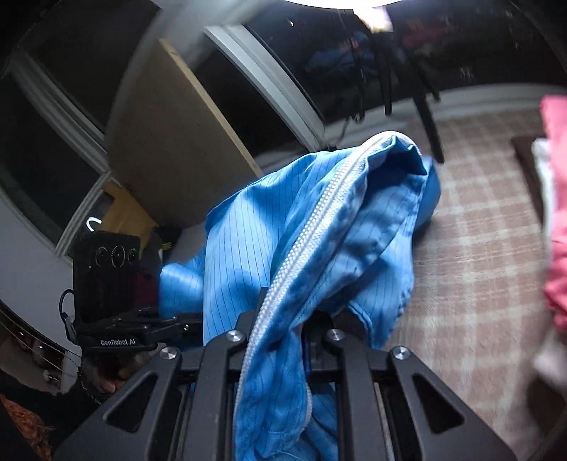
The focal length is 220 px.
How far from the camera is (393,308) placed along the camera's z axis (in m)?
0.099

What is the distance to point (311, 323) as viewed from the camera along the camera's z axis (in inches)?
3.52

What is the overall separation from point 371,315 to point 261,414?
70 mm

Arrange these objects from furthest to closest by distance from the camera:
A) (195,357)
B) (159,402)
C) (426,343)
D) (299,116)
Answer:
1. (299,116)
2. (426,343)
3. (195,357)
4. (159,402)

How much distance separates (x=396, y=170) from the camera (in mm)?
96

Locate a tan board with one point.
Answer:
(170, 141)

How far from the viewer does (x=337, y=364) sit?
67mm

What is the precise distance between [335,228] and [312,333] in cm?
4.4

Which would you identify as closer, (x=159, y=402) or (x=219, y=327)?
(x=159, y=402)

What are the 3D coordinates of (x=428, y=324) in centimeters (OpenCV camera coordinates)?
(17.9, 10.9, 21.1)

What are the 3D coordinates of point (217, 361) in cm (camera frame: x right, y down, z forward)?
(-2.3, 4.2, 6.3)

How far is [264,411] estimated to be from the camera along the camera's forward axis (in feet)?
0.221

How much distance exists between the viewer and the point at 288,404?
0.070 m

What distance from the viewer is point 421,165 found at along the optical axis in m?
0.092

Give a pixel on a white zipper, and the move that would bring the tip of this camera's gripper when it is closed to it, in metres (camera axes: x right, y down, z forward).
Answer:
(312,227), offset (0.009, -0.040, -0.050)

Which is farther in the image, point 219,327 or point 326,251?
point 219,327

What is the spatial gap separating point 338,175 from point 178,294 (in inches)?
6.14

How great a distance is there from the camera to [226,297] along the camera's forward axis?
4.70 inches

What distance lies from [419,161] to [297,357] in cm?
10.8
